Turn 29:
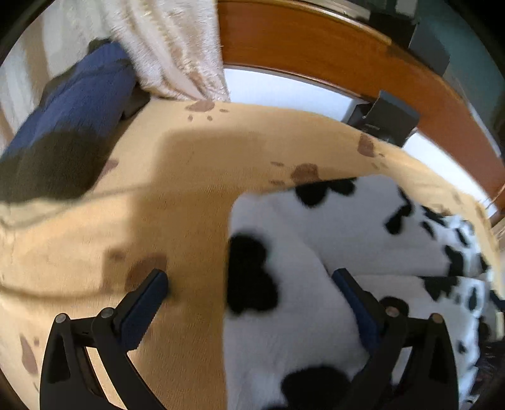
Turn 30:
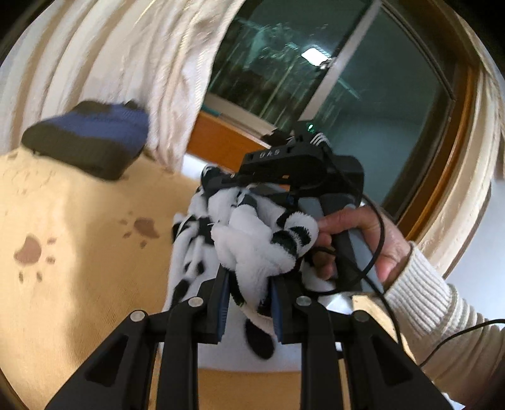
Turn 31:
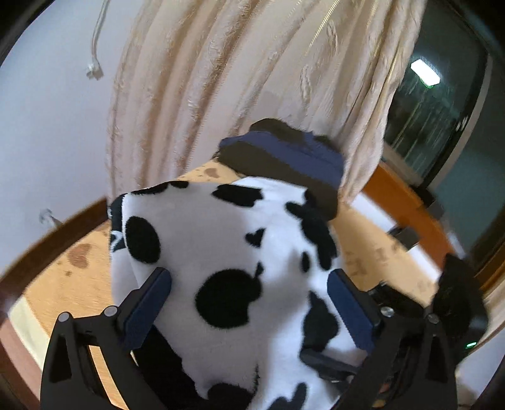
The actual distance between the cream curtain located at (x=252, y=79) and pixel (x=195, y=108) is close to 17 centimetres.
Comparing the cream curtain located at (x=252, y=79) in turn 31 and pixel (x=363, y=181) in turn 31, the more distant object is pixel (x=363, y=181) in turn 31.
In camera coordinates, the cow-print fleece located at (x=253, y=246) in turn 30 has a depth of 10 centimetres.
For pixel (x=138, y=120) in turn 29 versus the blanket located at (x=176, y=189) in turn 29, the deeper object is pixel (x=138, y=120) in turn 29.
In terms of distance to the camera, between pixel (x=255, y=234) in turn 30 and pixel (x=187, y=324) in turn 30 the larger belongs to pixel (x=255, y=234) in turn 30.
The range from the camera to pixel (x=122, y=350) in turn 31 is 4 centimetres.
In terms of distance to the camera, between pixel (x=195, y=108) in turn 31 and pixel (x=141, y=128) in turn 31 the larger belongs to pixel (x=141, y=128) in turn 31.
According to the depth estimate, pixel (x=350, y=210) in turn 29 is 13 centimetres from the camera.
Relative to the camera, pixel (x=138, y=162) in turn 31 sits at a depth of 60 centimetres.
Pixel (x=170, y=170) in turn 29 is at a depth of 16 centimetres.
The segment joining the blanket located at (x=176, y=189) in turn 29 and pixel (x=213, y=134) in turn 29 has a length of 8 centimetres.
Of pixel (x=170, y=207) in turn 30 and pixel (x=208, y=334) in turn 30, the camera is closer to pixel (x=208, y=334) in turn 30.
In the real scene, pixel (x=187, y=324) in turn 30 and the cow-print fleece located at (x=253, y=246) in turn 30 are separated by 5 centimetres, point to point.
